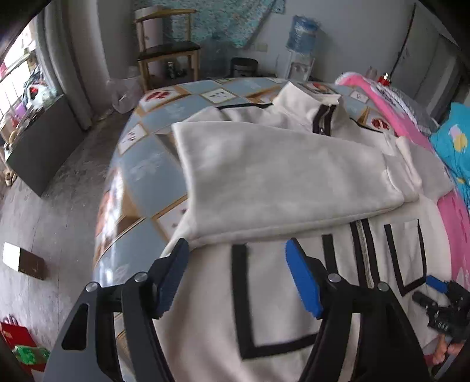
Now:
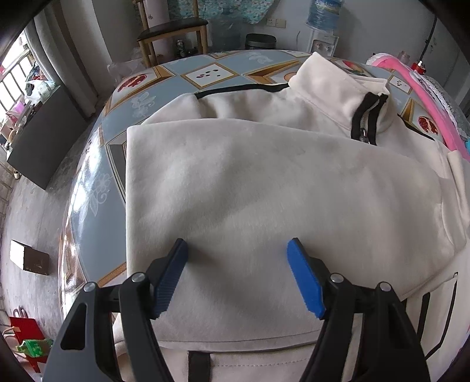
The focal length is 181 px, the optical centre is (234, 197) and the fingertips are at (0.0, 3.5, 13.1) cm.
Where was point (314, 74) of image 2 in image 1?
[288, 96]
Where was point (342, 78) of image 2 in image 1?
[305, 97]
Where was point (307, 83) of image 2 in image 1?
[284, 102]
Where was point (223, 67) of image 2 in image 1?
[227, 91]
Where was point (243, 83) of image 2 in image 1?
[243, 102]
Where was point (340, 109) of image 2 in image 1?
[305, 116]
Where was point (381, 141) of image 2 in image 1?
[335, 135]
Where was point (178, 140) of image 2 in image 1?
[212, 131]
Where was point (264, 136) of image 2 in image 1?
[262, 131]
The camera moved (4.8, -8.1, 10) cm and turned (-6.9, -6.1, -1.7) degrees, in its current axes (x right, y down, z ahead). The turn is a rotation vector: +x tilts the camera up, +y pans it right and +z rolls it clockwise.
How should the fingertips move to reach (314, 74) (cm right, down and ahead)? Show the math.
In image 1: (288, 96)
Lens distortion: too large to triangulate
Depth by eye ≈ 15.8 cm
Right of the camera ≈ 9.2 cm
Down from the camera ≈ -14.2 cm
Offset = (right, down, depth) - fingertips = (9.2, -14.2, 15.8) - (0.0, 3.5, 13.1) = (9.2, -17.7, 2.7) cm
Between the fingers? no
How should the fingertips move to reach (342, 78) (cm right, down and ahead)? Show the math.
In image 1: (305, 97)
Lens distortion: too large to triangulate
Depth by eye ≈ 13.6 cm
Right of the camera ≈ 11.5 cm
Down from the camera ≈ -12.7 cm
Offset = (right, down, depth) - fingertips = (11.5, -12.7, 13.6) - (0.0, 3.5, 13.1) = (11.5, -16.2, 0.5) cm
Between the fingers? no
